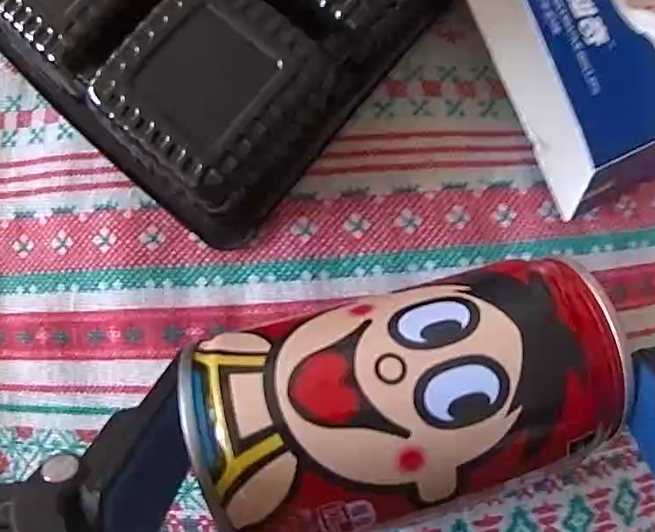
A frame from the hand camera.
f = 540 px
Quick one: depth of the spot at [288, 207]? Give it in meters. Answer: It's 0.149 m away.
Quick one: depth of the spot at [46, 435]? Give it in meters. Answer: It's 0.135 m away.
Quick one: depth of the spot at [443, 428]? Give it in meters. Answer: It's 0.091 m away.
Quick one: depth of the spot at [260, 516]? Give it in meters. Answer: It's 0.092 m away.
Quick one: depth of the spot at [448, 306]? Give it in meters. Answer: It's 0.101 m away.
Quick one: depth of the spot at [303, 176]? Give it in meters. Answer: It's 0.150 m away.
